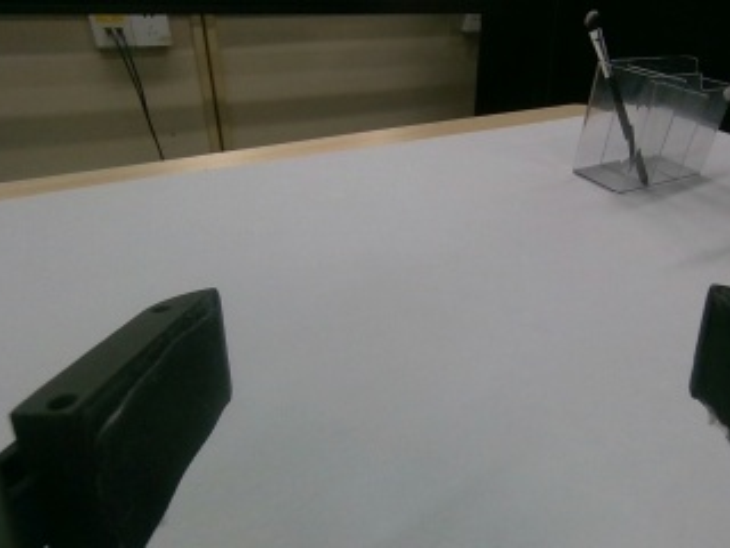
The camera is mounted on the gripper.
Looking through the camera, the spot at (226, 211) is about 37.5 centimeters away.
The distance from the camera to the spot at (418, 405) exceeds that to the spot at (539, 480) by 3.3 centimeters.
The spot at (528, 90) has a depth from the camera of 144.1 centimeters.
The distance from the camera to the spot at (564, 320) comes out to 27.1 centimeters.
From the viewpoint of this photo, the spot at (434, 391) is 22.8 centimeters away.
In this image, the depth of the spot at (211, 74) is roughly 140.4 centimeters.
